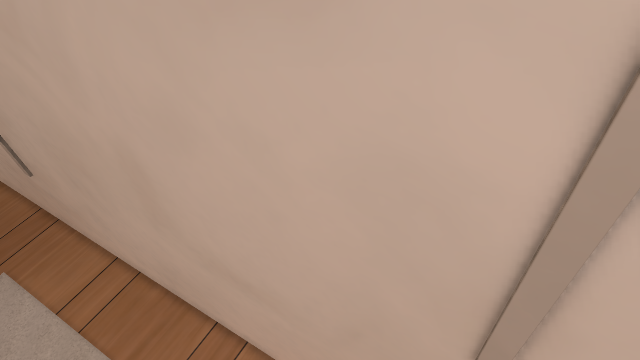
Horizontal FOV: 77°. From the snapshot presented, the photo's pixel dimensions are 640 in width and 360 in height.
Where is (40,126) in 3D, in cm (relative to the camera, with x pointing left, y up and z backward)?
(67.8, 13.0, -98.2)

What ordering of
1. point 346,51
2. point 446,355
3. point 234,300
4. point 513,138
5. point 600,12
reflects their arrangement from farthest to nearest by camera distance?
point 234,300
point 446,355
point 346,51
point 513,138
point 600,12

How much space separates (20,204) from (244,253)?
1.56 m

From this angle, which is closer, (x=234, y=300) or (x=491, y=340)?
(x=491, y=340)

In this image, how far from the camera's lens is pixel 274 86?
0.43 metres

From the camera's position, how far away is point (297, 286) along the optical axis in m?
0.76

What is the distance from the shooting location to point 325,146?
44.6 centimetres

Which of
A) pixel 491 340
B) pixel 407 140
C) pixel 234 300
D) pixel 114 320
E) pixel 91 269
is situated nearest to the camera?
pixel 407 140

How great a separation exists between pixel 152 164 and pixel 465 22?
0.63 m

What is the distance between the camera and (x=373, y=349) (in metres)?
0.76

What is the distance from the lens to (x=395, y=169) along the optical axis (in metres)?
0.41

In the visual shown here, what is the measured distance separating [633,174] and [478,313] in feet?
0.93

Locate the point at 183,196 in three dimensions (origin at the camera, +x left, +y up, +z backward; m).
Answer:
(0.261, -0.032, -0.775)

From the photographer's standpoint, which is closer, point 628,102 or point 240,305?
point 628,102

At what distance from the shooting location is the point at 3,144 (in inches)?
51.06

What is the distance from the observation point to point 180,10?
1.405 ft

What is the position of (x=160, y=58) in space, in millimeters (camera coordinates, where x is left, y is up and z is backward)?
(200, 152, -508)

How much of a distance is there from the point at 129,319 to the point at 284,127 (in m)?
1.24

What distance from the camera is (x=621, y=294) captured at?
0.36 metres

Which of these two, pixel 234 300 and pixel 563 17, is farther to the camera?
pixel 234 300

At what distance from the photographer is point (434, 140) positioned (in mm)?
359

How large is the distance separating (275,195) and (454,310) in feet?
0.93

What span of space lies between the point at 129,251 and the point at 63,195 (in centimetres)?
28.8
